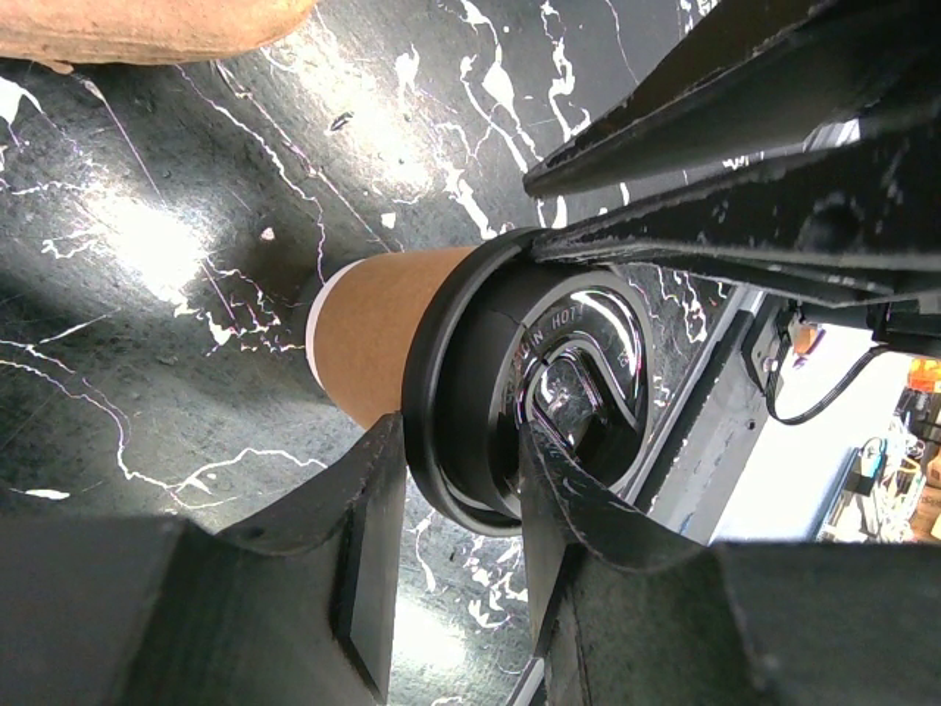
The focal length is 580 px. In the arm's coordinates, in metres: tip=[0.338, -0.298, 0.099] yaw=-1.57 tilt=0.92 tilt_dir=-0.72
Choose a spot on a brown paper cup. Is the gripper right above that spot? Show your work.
Brown paper cup: at (368, 312)
Spot straight below the gripper: (346, 383)
Gap right in the picture: about -0.004 m
Gap up in the picture: about 0.026 m
Picture right, in the arm's axes = (cos(yaw), sin(yaw)) = (cos(-1.57), sin(-1.57)) = (0.001, -1.000)
Picture up, in the arm's axes = (-sin(yaw), cos(yaw)) = (1.000, 0.001)
Move = gap right * picture right + gap up * picture up = -0.004 * (0.001, -1.000) + 0.026 * (1.000, 0.001) = (0.026, 0.004) m
Goal = tip + move = (0.338, -0.298) + (0.026, 0.004) = (0.364, -0.294) m
Length of the move = sqrt(0.026^2 + 0.004^2) = 0.026 m
Lined up (within 0.02 m)? 0.026 >= 0.02, so no
